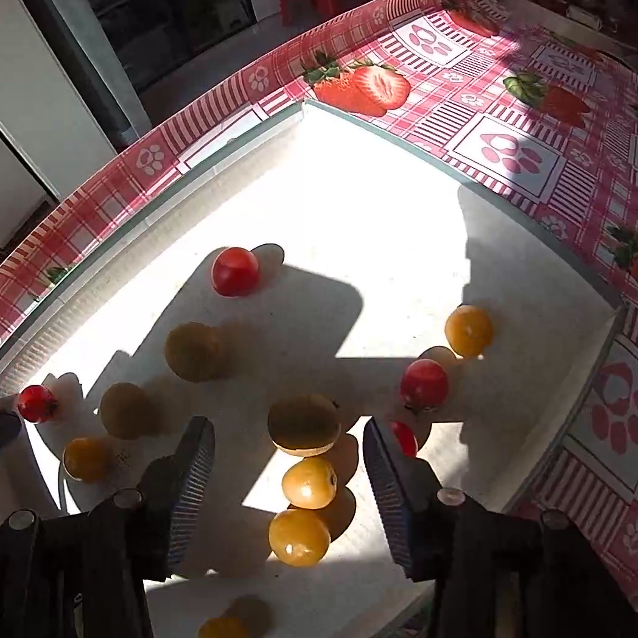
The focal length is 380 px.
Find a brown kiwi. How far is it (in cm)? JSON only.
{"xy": [304, 424], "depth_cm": 12.9}
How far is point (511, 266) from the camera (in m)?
0.157
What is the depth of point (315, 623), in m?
0.116
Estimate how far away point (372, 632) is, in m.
0.091
